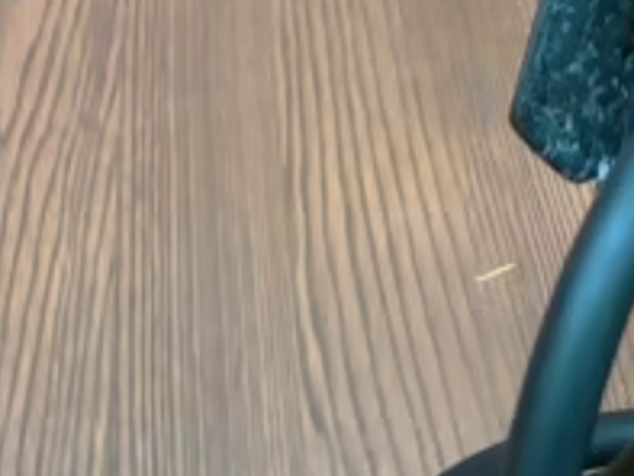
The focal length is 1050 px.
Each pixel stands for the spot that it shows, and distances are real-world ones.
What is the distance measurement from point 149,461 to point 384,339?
0.119 metres

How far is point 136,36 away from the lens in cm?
68.3

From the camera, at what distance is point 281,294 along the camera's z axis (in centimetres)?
54.3

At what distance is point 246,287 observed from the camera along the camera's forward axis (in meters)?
0.551

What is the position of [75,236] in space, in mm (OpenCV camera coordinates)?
(-121, 0, 596)

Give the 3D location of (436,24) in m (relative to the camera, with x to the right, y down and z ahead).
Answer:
(0.073, -0.129, 0.638)

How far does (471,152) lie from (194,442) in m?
0.208

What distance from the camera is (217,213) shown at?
1.918ft

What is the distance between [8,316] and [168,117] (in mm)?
143

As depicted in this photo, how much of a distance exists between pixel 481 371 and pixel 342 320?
0.248 ft

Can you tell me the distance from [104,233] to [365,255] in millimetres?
142

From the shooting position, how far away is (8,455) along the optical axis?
52.3 centimetres

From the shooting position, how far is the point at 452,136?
581mm

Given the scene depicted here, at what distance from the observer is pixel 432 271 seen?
0.530 m

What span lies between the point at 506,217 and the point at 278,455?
16.7cm

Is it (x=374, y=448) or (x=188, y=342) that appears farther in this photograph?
(x=188, y=342)

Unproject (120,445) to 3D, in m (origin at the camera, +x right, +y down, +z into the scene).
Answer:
(-0.086, 0.096, 0.512)

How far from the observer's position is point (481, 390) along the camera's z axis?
48.4 cm

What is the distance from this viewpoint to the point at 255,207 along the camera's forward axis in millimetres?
581
